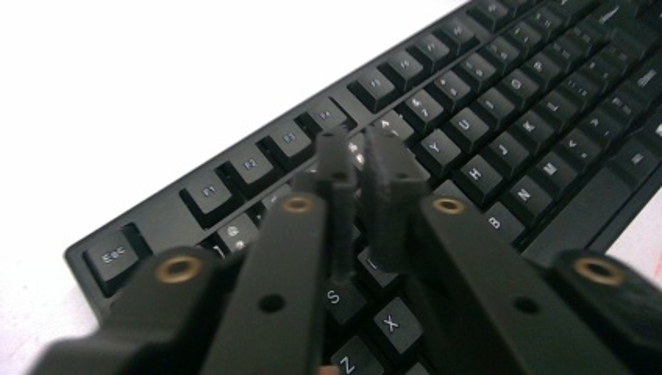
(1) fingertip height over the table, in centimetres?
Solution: 4.3
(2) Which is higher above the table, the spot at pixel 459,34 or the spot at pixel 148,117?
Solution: spot at pixel 459,34
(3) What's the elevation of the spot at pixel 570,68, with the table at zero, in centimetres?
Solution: 2.1
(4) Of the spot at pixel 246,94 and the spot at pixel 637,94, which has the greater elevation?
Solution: spot at pixel 637,94
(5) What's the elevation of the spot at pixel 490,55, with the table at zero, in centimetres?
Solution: 2.2
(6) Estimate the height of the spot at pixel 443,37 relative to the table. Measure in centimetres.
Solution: 2.1
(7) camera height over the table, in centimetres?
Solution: 13.8
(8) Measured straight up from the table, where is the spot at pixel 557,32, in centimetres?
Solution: 2.1
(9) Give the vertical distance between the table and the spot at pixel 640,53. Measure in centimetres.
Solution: 2.1
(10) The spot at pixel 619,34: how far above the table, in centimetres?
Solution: 2.2
